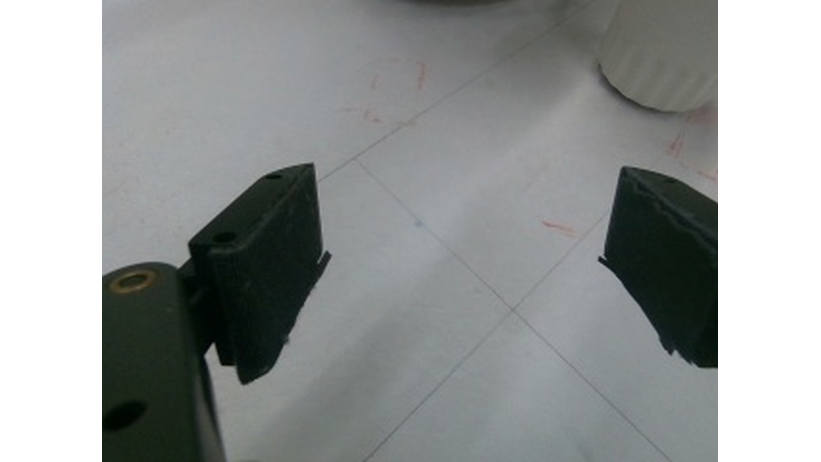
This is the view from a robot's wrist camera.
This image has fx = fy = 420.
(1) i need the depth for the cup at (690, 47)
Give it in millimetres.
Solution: 163
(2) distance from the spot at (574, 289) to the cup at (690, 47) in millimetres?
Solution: 112
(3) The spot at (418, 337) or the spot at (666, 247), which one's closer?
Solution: spot at (666, 247)
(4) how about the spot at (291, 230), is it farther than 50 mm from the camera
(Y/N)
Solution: Y
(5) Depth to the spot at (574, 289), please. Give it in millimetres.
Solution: 155
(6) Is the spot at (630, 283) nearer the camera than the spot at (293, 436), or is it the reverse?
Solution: spot at (630, 283)
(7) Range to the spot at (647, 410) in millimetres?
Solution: 134
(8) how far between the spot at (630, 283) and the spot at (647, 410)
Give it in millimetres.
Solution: 67
